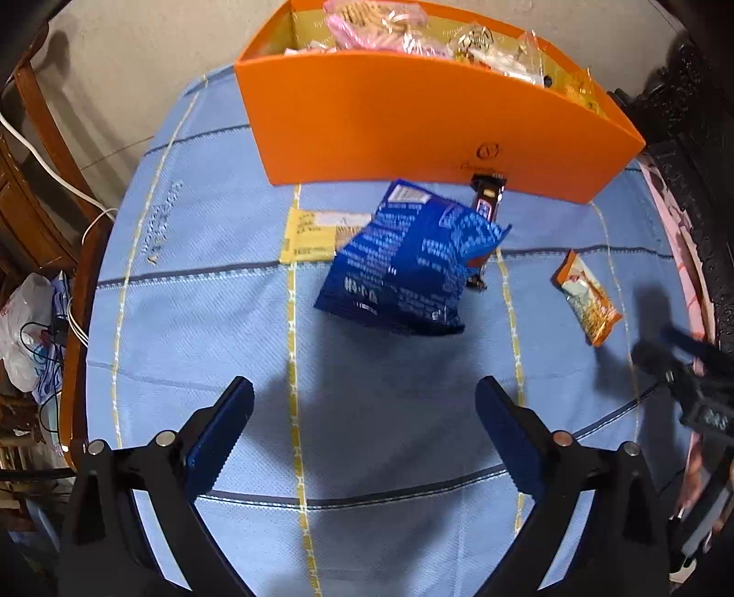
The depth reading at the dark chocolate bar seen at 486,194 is 200 mm.
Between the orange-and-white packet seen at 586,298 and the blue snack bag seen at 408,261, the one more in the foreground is the blue snack bag.
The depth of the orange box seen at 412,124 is 161 mm.
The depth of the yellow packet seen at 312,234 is 188 mm.
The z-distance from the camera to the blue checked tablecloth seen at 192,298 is 171 mm.
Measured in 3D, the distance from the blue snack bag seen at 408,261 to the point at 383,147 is 98 mm.
